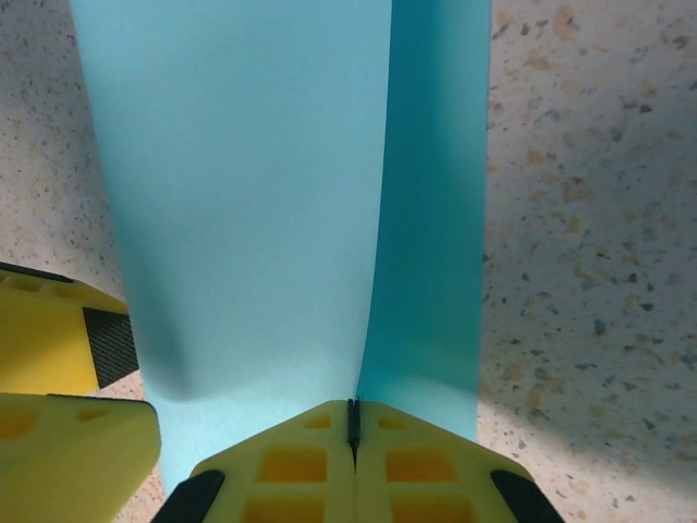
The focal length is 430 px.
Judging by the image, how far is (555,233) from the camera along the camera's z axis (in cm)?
8.3

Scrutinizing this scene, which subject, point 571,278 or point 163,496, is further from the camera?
point 163,496

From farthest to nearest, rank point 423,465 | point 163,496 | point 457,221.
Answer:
point 163,496 → point 457,221 → point 423,465

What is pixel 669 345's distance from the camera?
0.254 ft

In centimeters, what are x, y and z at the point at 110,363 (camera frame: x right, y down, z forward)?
(-8.0, 3.2, 14.1)

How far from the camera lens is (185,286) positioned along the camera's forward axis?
5.18 inches

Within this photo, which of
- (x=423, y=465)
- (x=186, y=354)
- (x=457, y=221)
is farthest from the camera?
(x=186, y=354)

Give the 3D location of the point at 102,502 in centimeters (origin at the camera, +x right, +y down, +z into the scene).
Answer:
(-5.0, 4.8, 8.6)

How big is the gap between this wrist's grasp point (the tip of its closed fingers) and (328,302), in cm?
3.3

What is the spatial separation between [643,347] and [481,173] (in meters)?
0.045

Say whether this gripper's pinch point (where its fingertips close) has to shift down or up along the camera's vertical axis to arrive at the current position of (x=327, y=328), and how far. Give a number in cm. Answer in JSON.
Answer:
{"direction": "up", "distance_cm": 1.8}

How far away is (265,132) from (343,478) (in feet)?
0.276

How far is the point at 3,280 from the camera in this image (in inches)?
5.16

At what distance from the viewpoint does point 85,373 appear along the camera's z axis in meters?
0.138

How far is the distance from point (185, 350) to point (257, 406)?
0.030m

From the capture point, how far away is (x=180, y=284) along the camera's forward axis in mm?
132

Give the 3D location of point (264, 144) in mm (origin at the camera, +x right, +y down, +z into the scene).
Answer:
(-22, -32, 111)

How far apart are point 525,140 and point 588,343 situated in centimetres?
4.2

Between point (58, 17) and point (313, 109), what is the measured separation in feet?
0.401

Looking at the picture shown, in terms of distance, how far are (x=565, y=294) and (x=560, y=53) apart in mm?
45

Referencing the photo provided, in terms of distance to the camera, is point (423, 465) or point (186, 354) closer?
point (423, 465)

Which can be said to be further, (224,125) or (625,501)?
(224,125)

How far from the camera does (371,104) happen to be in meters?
0.096

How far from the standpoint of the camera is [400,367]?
10.8 cm

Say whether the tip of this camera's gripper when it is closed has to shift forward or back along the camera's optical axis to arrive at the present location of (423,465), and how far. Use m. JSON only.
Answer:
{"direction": "back", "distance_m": 0.021}

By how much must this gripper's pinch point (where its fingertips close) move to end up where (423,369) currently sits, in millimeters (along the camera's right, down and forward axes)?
(17, -9, 12)

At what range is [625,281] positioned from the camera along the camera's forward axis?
0.259 feet
